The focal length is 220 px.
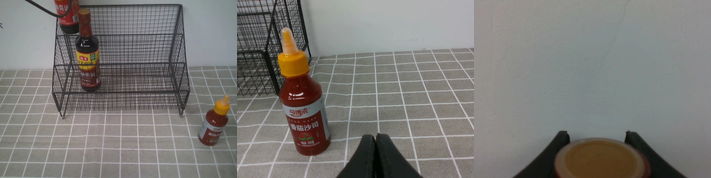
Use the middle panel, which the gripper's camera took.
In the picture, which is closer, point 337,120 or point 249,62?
point 337,120

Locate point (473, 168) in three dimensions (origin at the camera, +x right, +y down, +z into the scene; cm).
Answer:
(15.6, 10.5, 28.7)

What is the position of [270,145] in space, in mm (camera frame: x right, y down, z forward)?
(-130, 86, 349)

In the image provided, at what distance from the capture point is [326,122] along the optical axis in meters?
0.322

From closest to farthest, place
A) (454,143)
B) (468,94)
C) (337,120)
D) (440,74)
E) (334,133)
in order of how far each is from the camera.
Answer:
(454,143)
(334,133)
(337,120)
(468,94)
(440,74)

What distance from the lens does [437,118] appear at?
0.371 meters

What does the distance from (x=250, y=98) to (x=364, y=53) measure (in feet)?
0.949

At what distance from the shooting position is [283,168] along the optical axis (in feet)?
1.025

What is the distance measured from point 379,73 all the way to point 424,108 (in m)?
0.148

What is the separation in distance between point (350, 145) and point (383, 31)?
33.1 cm

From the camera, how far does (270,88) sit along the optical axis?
1.561 feet

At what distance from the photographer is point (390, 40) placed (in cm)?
57.5

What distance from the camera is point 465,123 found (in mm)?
354

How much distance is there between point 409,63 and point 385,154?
468 mm

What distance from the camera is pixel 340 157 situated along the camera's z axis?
320 millimetres

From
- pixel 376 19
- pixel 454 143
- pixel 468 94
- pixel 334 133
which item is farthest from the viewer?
pixel 376 19

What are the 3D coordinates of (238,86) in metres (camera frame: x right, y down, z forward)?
(-0.251, -0.005, 0.499)

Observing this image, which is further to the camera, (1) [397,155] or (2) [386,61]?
(2) [386,61]

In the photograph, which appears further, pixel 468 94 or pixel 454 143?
pixel 468 94

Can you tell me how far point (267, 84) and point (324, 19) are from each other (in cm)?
20.2

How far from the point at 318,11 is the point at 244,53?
0.249 meters

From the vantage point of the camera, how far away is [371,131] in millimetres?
358

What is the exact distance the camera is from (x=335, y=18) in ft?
1.790
